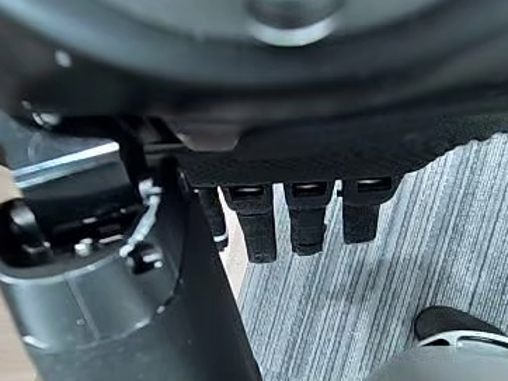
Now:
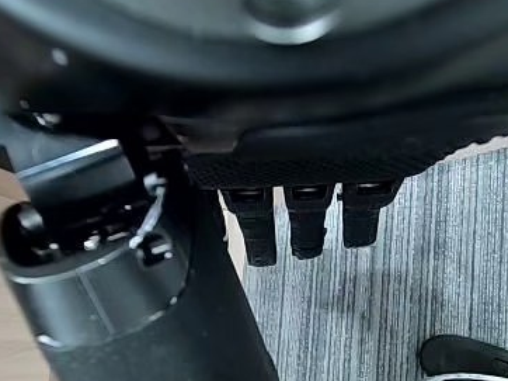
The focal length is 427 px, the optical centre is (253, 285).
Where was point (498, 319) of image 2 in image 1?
[500, 300]
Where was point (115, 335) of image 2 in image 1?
moved
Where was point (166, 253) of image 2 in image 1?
moved
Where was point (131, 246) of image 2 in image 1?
moved
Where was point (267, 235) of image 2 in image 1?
on the gripper
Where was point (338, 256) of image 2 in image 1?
hidden
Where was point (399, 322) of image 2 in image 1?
[403, 286]
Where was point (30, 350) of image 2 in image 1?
hidden
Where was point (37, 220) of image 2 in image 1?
on the gripper
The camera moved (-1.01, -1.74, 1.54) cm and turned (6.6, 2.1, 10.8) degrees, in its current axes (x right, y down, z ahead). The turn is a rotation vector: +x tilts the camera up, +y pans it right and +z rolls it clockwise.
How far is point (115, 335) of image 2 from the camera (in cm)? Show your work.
Match in image 1: it moved, so can't triangulate
Depth by eye ≈ 6.7 cm
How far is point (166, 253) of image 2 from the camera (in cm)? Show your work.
Match in image 1: it moved, so can't triangulate
Depth by eye ≈ 6.6 cm
